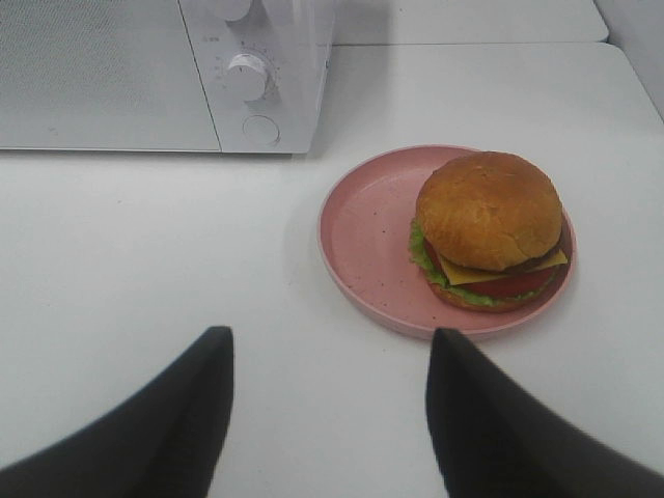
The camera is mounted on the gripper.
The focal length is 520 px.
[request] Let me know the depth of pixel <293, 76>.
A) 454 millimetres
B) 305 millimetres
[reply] A)
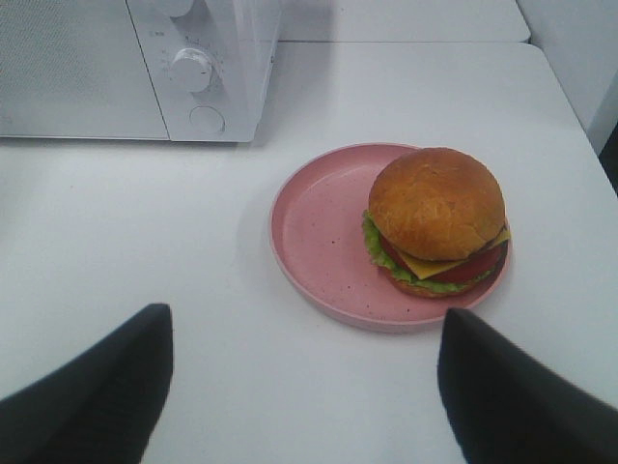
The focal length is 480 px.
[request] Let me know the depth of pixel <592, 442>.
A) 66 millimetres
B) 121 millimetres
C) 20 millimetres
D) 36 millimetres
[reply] A)
